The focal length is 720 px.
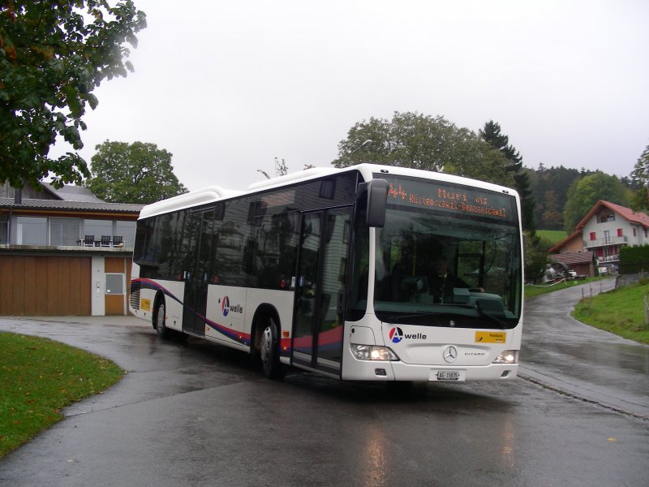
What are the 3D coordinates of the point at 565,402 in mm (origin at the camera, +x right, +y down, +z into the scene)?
(3490, 2294, 10359)

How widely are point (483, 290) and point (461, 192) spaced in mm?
1382

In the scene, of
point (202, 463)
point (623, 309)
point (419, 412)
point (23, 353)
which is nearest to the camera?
point (202, 463)

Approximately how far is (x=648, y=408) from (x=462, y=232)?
3567 mm

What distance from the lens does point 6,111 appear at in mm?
8719

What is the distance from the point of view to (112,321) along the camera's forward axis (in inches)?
1190

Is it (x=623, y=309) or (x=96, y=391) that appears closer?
(x=96, y=391)

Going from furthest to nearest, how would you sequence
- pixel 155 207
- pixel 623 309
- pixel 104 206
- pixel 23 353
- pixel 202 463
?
pixel 104 206
pixel 623 309
pixel 155 207
pixel 23 353
pixel 202 463

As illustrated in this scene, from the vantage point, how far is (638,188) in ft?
133

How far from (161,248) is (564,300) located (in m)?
35.5

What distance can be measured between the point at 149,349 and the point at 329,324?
23.4ft

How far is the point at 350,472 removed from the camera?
5.91 meters

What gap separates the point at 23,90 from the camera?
8.48m

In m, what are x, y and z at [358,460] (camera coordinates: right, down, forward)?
(0.30, 1.91, 6.31)

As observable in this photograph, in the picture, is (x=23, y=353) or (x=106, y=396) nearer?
(x=106, y=396)

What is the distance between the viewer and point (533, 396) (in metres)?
10.9

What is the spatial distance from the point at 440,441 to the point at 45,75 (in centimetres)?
623

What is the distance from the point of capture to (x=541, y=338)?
2306 centimetres

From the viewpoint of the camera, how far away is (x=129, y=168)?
71438mm

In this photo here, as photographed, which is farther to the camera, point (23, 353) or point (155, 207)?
point (155, 207)

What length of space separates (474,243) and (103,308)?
2869cm

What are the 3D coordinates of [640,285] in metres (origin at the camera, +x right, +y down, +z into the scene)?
(18.90, 2.50, 42.84)

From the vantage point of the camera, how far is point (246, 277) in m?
12.7
